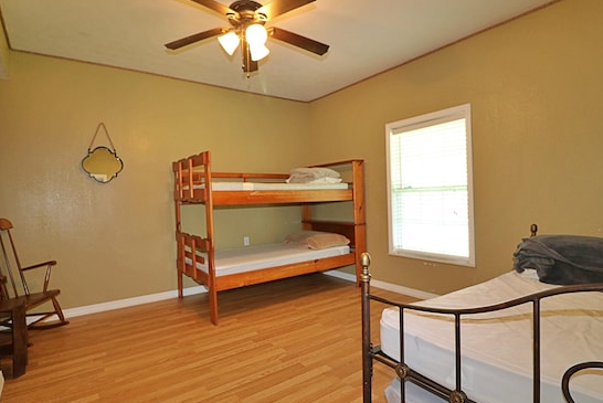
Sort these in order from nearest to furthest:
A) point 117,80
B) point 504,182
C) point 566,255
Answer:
point 566,255 → point 504,182 → point 117,80

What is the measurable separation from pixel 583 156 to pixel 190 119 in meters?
3.61

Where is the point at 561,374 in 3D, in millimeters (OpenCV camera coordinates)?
(717, 479, 909)

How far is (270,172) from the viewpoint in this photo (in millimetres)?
4354

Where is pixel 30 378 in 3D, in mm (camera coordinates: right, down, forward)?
(-1714, 1116, 1959)

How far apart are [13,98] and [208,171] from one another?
1.88m

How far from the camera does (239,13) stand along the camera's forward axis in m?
1.94

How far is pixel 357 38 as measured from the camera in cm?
286

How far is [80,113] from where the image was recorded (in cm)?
307

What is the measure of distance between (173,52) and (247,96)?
50.8 inches

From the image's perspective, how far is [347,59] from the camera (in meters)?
3.29

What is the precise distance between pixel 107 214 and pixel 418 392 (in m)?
3.16

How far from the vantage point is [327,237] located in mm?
3758

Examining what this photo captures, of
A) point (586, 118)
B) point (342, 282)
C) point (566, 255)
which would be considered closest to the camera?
point (566, 255)

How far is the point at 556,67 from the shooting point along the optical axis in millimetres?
2451

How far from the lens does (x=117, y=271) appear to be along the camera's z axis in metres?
3.22

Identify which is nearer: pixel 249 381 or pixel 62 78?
pixel 249 381

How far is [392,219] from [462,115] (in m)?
1.25

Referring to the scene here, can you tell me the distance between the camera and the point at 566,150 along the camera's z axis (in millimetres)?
2423

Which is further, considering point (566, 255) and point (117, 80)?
point (117, 80)

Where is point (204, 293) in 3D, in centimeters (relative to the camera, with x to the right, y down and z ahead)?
(-114, 108, 373)

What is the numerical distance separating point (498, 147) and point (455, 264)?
1.11m
